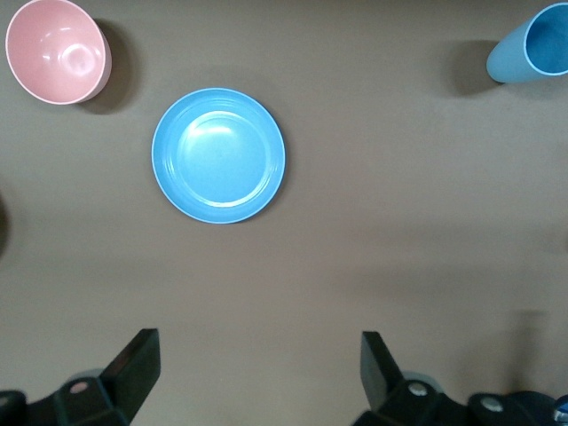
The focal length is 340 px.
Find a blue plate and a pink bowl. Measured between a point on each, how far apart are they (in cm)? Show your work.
Blue plate: pixel (217, 145), depth: about 52.4 cm
Pink bowl: pixel (58, 52), depth: about 49.6 cm
Gap in the image plane: about 26.3 cm
Depth gap = 52.4 - 49.6 = 2.8 cm
Straight-line distance = sqrt(gap in the image plane^2 + depth gap^2) = sqrt(26.3^2 + 2.8^2) = 26.4 cm
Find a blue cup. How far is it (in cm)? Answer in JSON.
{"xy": [527, 61], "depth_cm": 40.8}
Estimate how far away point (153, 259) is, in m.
0.565
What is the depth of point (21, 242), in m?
0.567
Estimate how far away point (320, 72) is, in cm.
50.5
